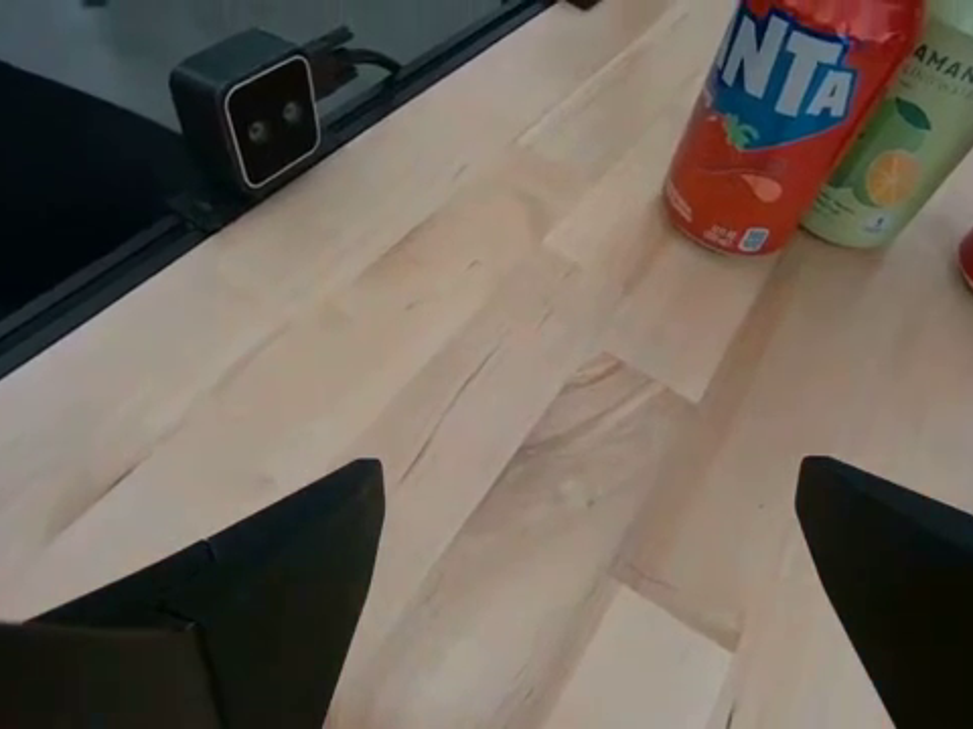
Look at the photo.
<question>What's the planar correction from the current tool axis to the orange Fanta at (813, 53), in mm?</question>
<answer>right by 85 mm, then up by 79 mm</answer>
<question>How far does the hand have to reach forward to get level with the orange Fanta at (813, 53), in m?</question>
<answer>0.152 m</answer>
